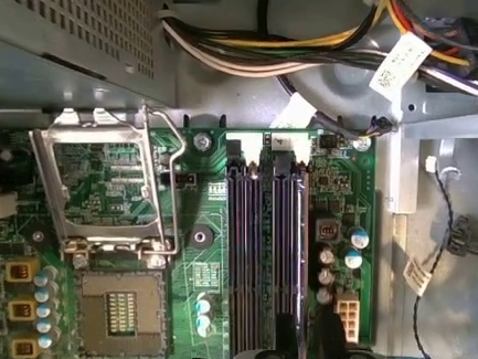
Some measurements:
Please work out how wide the empty processor socket at pixel <117, 307> is. I need it in mm.
Approximately 40 millimetres.
In this picture, how far from the camera is the empty processor socket at pixel <117, 307>, in mm?
Approximately 205 millimetres.
